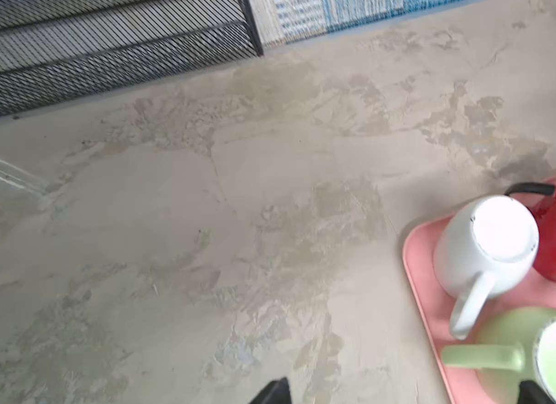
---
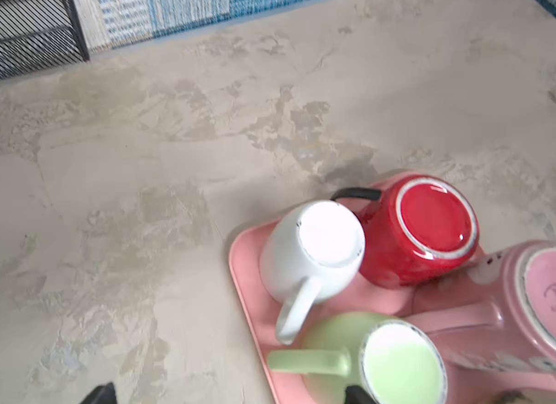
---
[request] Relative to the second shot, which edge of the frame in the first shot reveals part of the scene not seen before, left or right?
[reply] left
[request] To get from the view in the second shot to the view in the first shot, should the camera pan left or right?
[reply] left
